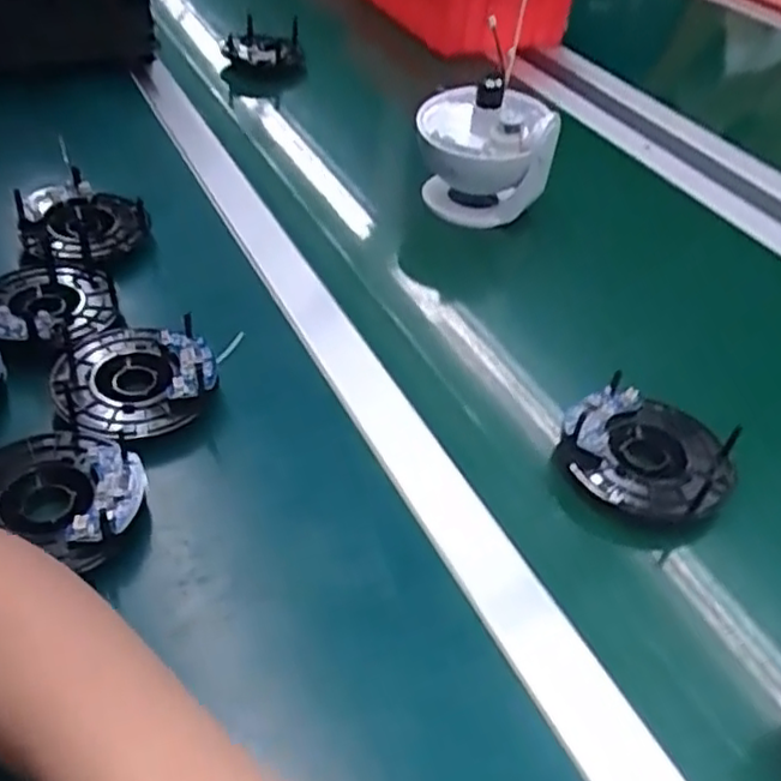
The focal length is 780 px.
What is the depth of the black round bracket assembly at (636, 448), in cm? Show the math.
Endpoints: (564, 415), (730, 491)
Real size ≈ 11.3 cm
Size in pixels = √((730 - 564)² + (491 - 415)²) = 183 px
Depth = focal length · real size / size in pixels = 780 · 11.3 / 183 = 48.2 cm
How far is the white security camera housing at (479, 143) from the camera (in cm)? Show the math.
Endpoints: (490, 77), (490, 229)
Real size ≈ 13.7 cm
Size in pixels = 229 - 77 = 152 px
Depth = focal length · real size / size in pixels = 780 · 13.7 / 152 = 70.3 cm
